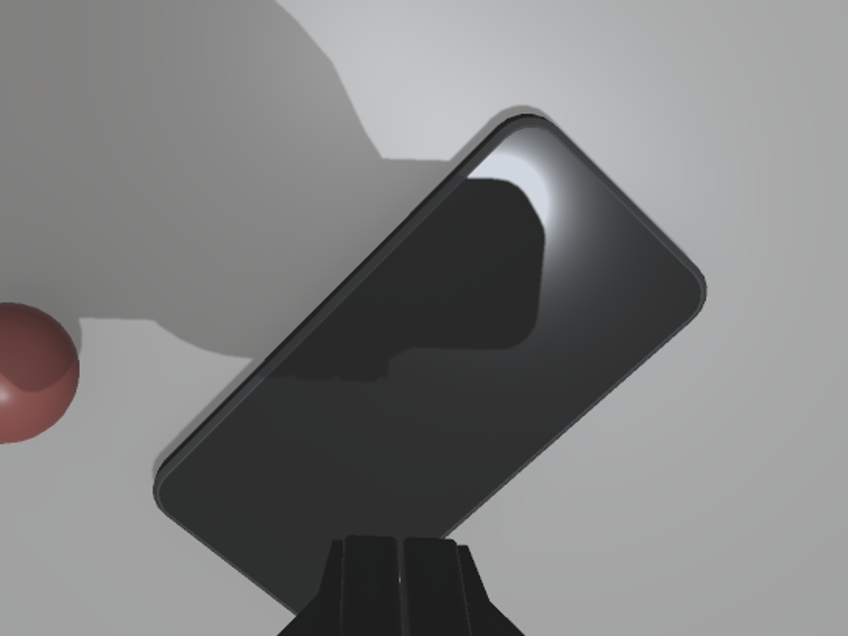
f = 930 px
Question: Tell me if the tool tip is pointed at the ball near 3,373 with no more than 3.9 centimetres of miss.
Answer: No.

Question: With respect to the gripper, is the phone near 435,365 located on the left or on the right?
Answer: right

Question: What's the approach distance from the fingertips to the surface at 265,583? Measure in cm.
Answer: 6.8

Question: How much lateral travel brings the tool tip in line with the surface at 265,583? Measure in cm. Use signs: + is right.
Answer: -3.2

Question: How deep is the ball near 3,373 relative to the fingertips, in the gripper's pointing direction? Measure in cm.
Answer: 4.3

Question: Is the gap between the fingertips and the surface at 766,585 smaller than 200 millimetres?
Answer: Yes.

